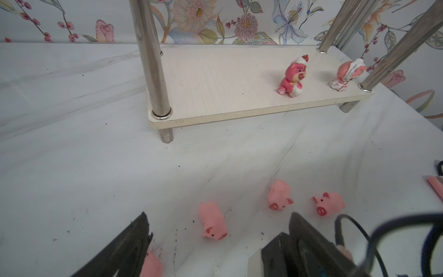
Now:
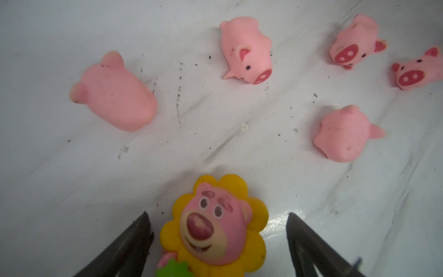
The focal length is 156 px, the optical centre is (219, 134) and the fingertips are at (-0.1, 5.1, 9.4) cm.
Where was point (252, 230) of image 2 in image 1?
out of view
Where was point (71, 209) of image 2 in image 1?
out of view
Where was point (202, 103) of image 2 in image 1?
[189, 257]
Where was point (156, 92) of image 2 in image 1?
[161, 255]
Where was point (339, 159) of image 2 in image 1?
out of view
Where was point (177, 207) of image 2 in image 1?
out of view
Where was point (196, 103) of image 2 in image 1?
[185, 257]
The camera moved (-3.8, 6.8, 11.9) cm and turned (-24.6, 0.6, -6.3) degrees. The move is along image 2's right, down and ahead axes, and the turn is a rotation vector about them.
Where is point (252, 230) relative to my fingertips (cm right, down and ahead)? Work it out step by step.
Match in image 1: out of view, so can't triangulate
Depth ≈ 8.6 cm
Right of the camera ≈ 1.8 cm
Down from the camera ≈ 5.0 cm
Offset = (right, down, depth) - fingertips = (1.8, 5.0, 8.6) - (-0.1, 5.1, 9.4) = (1.9, -0.1, -0.8) cm
If I closed now, would that point be between the fingertips? yes
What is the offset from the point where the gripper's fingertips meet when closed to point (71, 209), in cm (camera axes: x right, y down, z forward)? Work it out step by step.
Match in image 1: out of view, so can't triangulate
Depth ≈ 9.2 cm
Right of the camera ≈ -8.8 cm
Down from the camera ≈ 4.2 cm
Offset = (right, down, depth) - fingertips = (-8.8, 4.2, 9.2) - (-0.1, 5.1, 9.4) = (-8.7, -0.9, -0.2) cm
If I closed now, would that point be between the fingertips? no
